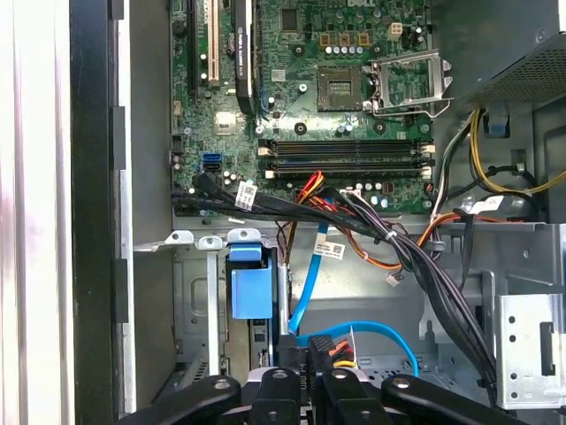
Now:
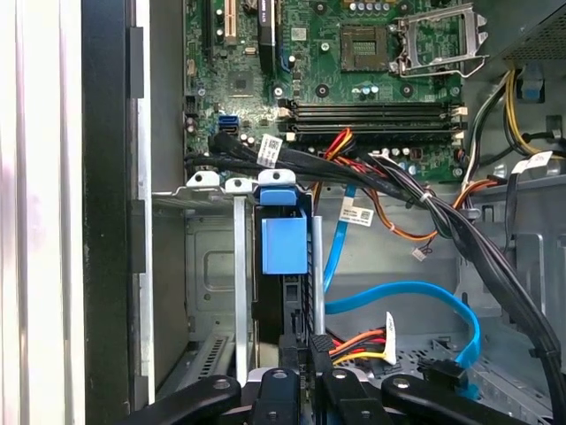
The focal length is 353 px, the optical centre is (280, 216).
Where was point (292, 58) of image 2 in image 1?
[271, 100]
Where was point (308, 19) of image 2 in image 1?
[287, 61]
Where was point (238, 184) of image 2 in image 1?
[210, 242]
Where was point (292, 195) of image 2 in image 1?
[257, 252]
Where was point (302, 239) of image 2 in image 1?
[267, 288]
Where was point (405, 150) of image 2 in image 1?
[377, 185]
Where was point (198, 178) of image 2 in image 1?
[175, 236]
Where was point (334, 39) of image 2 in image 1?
[312, 80]
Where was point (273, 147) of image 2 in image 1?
[249, 193]
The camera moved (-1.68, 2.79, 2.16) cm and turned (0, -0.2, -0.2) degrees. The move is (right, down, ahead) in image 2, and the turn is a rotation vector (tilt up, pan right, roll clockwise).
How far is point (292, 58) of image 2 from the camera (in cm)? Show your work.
Same point in image 1: (271, 100)
Lens distortion: small
Corrected for the turn = (271, 100) rotated by (0, 0.2, 0.2) degrees = (273, 100)
Parallax in y = 100 - 58 = 42 px
Pixels from centre = 100 - 216 = -116 px
Depth = (focal length * move down - pixels from centre * move ahead) / parallax = (353 * 2.79 - (-116) * 2.16) / 42 = (984.87 - (-250.56)) / 42 = 1235.43 / 42 = 29.4 cm
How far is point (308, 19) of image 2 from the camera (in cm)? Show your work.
Same point in image 1: (287, 61)
Lens distortion: small
Corrected for the turn = (287, 61) rotated by (0, 0.2, 0.2) degrees = (289, 61)
Parallax in y = 61 - 19 = 42 px
Pixels from centre = 61 - 216 = -155 px
Depth = (focal length * move down - pixels from centre * move ahead) / parallax = (353 * 2.79 - (-155) * 2.16) / 42 = (984.87 - (-334.8)) / 42 = 1319.67 / 42 = 31.4 cm
